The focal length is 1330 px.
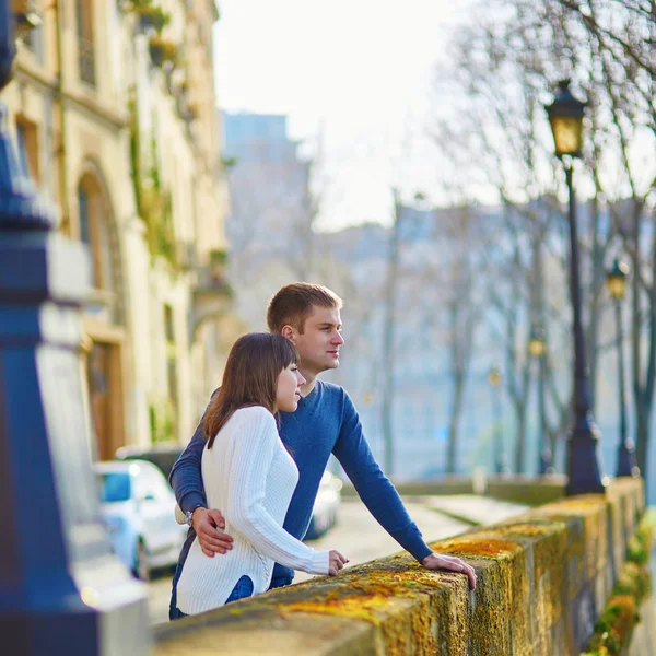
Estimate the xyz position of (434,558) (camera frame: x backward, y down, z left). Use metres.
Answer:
(-4.25, 0.74, -0.34)

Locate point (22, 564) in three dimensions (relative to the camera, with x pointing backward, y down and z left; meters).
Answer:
(-1.84, 0.33, 0.42)

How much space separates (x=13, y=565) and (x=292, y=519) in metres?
2.68

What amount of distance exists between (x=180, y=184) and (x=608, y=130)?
16.6 metres

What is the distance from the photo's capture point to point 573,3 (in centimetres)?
1227

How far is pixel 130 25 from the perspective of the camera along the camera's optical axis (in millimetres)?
29656

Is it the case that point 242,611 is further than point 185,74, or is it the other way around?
point 185,74

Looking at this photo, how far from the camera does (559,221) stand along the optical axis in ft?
114

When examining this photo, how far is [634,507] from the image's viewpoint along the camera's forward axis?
55.7 feet

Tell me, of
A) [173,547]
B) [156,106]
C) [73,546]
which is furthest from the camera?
[156,106]

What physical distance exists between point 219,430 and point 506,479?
39.4m

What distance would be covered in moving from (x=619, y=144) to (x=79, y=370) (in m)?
22.5

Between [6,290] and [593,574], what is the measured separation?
7526mm

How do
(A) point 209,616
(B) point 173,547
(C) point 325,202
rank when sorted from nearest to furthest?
(A) point 209,616, (B) point 173,547, (C) point 325,202

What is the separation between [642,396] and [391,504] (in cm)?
2535

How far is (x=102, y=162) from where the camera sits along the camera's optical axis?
26.0 m

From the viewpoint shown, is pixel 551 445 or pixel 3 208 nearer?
pixel 3 208

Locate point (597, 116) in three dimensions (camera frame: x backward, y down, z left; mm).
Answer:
(-22766, -3626, -4619)

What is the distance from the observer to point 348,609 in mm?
3053

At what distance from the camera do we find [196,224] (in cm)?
4009

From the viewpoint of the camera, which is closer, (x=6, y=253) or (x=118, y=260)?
(x=6, y=253)

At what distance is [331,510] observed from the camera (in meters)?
25.9

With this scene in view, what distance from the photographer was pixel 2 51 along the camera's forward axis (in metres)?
2.90
